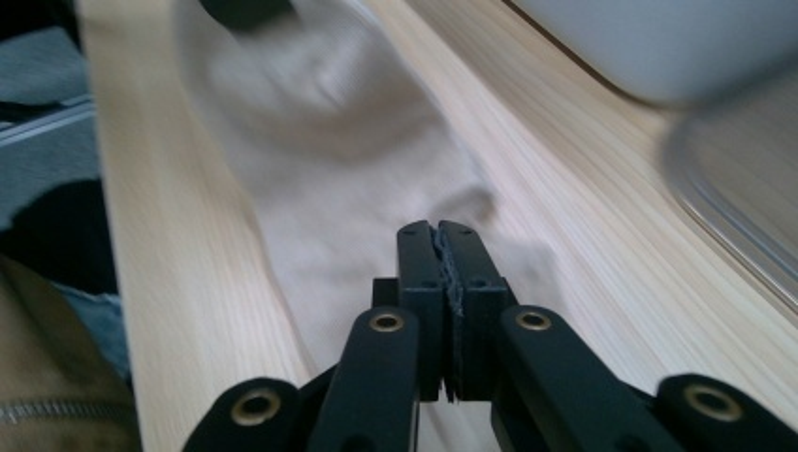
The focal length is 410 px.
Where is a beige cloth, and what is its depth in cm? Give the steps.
Location: (352, 164)
Endpoints: (245, 187), (433, 101)
Size in the image = √((433 - 245)² + (187 - 101)²) = 207 px
True size ≈ 9.2 cm
Distance = focal length × true size / size in the image = 410 × 9.2 / 207 = 18.2 cm
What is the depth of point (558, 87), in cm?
19.3
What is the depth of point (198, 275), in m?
0.156
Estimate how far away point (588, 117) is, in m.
0.182
